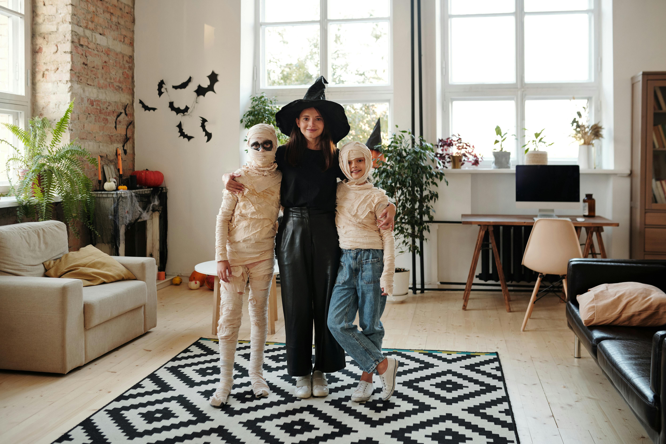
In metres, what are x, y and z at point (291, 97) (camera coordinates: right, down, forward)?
(-0.43, -1.26, 5.20)

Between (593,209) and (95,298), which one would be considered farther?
(593,209)

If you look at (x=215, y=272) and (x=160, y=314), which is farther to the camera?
(x=160, y=314)

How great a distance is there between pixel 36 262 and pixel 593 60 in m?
4.89

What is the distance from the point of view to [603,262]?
283cm

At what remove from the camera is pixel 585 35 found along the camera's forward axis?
15.9 feet

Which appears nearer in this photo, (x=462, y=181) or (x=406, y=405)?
(x=406, y=405)

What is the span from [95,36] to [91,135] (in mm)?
876

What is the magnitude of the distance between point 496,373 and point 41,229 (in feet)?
9.45

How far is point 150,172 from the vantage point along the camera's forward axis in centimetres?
496

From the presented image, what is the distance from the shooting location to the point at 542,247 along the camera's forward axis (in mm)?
3535

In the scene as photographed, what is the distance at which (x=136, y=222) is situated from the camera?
4.76 meters

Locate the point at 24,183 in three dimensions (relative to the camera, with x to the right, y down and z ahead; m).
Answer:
(-2.18, -0.27, 3.62)

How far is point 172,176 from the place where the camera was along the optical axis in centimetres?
512

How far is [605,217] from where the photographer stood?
14.9 feet

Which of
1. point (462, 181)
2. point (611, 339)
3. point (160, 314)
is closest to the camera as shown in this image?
point (611, 339)

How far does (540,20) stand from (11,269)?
4.81m

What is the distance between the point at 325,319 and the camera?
2434mm

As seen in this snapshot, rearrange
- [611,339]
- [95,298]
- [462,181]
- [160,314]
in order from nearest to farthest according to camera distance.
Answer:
[611,339], [95,298], [160,314], [462,181]

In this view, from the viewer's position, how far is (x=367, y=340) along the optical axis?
7.74 feet

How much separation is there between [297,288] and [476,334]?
1.68 meters

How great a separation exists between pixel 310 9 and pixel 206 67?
1210mm

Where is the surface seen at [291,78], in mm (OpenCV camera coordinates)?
(-426, -1460, 5227)
